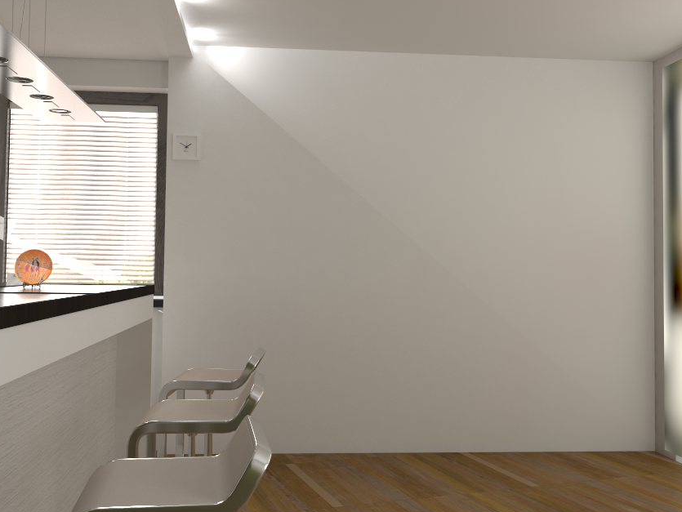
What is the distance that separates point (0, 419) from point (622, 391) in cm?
419

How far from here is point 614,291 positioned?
203 inches

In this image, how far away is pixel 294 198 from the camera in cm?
492

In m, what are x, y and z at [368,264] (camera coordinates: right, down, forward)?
(0.19, 0.06, 4.97)

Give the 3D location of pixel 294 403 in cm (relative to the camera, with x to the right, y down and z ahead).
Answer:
(-32, 100, 490)

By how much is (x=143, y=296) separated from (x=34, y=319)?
1.89m

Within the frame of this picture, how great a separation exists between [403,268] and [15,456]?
3001 millimetres

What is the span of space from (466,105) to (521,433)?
7.55ft

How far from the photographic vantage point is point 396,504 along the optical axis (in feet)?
12.7

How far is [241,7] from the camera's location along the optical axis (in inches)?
164

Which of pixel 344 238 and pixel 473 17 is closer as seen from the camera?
pixel 473 17

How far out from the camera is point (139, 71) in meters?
4.94

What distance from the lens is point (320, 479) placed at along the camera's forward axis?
4.30 meters

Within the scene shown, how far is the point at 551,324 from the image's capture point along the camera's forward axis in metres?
5.10

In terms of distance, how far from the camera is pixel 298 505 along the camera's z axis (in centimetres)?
382

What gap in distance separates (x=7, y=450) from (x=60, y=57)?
3267mm

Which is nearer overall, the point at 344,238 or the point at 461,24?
the point at 461,24

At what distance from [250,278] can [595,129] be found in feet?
8.67

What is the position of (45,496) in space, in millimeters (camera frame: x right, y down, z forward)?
(-1183, 963, 2883)

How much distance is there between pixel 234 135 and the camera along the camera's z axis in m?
4.89

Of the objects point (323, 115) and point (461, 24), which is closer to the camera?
point (461, 24)
